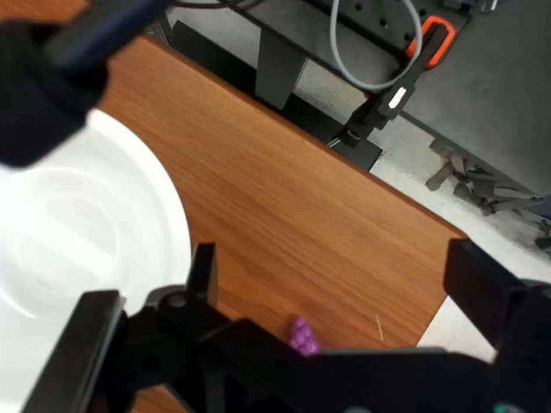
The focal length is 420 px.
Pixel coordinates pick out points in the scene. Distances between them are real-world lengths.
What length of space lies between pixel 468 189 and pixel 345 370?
42.48 inches

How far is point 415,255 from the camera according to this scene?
353mm

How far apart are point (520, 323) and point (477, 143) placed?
13.31 inches

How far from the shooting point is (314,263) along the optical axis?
350 mm

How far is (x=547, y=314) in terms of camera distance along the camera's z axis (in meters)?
0.106

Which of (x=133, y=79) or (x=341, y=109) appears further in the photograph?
(x=341, y=109)

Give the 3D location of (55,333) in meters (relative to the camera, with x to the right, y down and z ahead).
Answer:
(-0.173, 0.100, 0.327)

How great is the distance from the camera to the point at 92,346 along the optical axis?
0.094 m

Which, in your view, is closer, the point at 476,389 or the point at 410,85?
the point at 476,389

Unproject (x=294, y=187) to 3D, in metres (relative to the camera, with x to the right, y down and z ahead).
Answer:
(0.015, -0.016, 0.347)

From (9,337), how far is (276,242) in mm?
218

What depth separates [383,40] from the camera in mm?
381

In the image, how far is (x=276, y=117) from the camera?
1.131 ft

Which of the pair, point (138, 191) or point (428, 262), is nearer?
point (138, 191)

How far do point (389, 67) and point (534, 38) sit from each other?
0.136 metres

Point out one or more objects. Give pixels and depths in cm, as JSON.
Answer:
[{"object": "toy", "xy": [303, 336], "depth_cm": 32.7}]

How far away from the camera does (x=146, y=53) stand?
1.092 ft

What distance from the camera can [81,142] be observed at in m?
0.295
